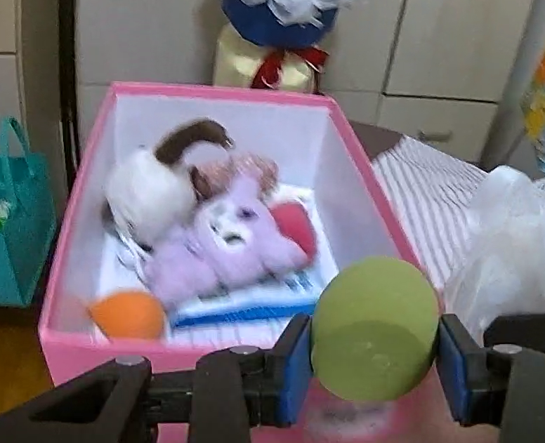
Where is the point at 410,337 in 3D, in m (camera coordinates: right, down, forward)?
(0.036, 0.031, 0.134)

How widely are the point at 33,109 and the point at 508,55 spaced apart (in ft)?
3.981

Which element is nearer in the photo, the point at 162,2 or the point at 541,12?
the point at 162,2

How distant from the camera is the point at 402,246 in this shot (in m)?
0.318

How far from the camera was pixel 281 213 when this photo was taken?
1.322 ft

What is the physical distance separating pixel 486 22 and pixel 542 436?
1261 millimetres

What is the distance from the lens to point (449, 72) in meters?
1.192

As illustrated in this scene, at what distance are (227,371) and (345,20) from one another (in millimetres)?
1092

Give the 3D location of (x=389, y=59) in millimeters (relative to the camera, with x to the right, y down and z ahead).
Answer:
(262, -375, 1147)

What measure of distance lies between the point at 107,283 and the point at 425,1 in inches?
38.72

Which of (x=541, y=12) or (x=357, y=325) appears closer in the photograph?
(x=357, y=325)

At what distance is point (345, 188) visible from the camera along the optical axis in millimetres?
430

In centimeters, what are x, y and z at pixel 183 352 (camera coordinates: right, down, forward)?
(-4.1, 5.7, 22.6)

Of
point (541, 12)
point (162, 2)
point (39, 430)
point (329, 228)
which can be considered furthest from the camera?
point (541, 12)

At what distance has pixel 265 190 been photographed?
1.430ft

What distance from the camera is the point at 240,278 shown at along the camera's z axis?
0.357 m

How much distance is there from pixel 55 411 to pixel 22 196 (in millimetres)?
1004

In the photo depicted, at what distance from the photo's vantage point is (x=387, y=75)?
1174 millimetres

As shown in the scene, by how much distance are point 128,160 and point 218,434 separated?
1.145 feet

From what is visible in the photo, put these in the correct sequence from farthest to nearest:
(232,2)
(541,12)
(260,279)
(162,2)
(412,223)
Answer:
(541,12)
(162,2)
(232,2)
(412,223)
(260,279)

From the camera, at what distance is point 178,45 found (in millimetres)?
1049

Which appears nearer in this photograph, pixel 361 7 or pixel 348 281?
pixel 348 281

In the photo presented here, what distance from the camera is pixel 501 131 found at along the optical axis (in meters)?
1.304
